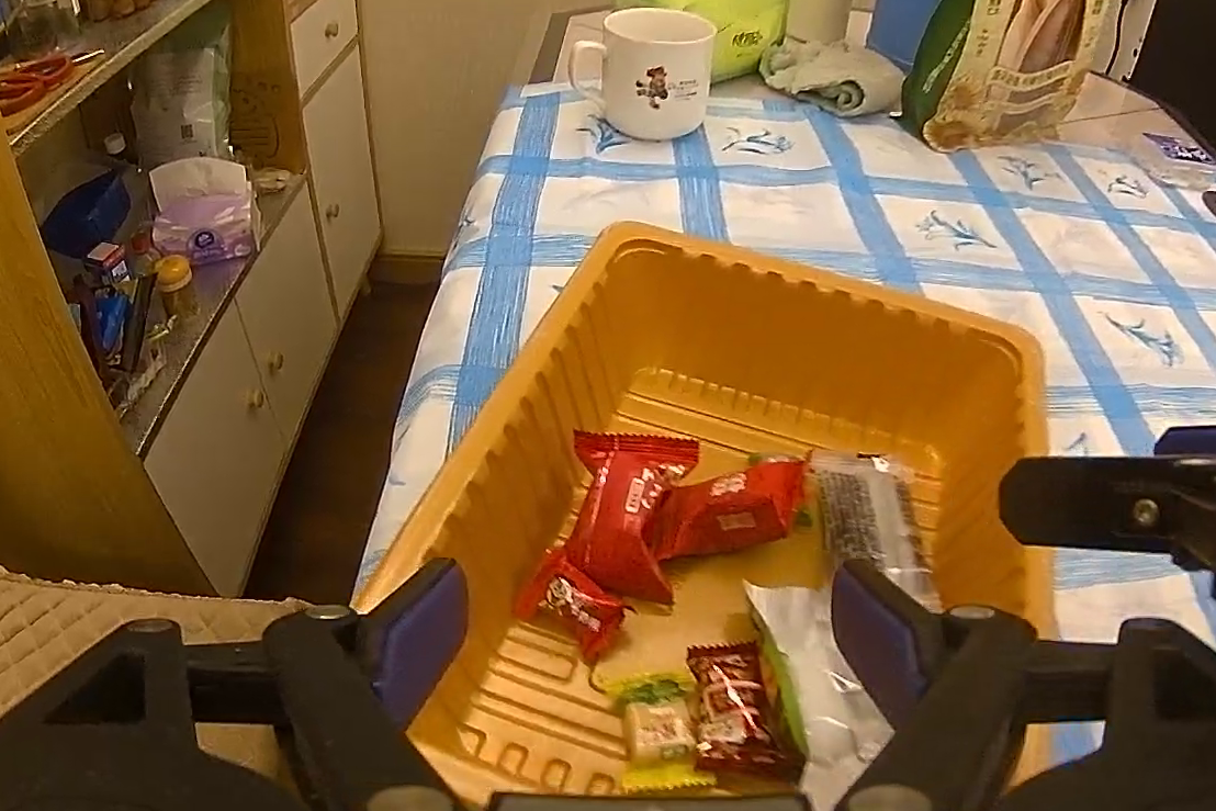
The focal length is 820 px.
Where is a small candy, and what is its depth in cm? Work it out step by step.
Location: (741, 509)
Edge pixels: (721, 476), (739, 548)
Size in pixels = √((739 - 721)² + (548 - 476)²) = 74 px
True size ≈ 2.9 cm
Depth = focal length · true size / size in pixels = 820 · 2.9 / 74 = 32.1 cm
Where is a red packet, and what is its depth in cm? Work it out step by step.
Location: (631, 469)
Edge pixels: (623, 593), (637, 436)
Size in pixels = √((637 - 623)² + (593 - 436)²) = 158 px
True size ≈ 6.2 cm
Depth = focal length · true size / size in pixels = 820 · 6.2 / 158 = 32.2 cm
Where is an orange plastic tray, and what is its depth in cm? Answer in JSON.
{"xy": [735, 350], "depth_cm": 39.1}
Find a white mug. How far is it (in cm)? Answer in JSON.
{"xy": [656, 53], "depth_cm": 53.9}
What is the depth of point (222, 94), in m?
0.978
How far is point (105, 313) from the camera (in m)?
0.700
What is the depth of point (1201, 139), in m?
0.778
